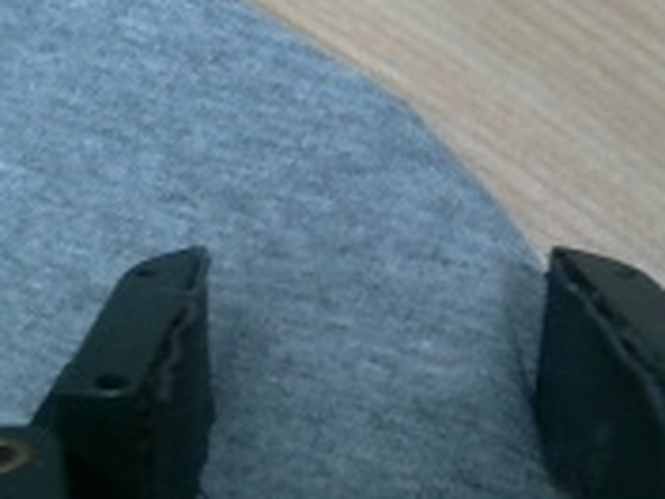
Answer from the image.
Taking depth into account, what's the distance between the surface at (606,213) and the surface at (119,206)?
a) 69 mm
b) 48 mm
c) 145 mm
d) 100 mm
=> a
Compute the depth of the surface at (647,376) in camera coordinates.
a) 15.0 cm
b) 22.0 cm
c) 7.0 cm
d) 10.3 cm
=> c
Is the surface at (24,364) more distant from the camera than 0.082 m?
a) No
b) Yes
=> b
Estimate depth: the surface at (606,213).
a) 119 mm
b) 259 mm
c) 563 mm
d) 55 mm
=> a
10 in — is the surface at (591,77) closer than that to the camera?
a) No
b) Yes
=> b
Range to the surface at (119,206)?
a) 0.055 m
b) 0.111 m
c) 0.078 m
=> b
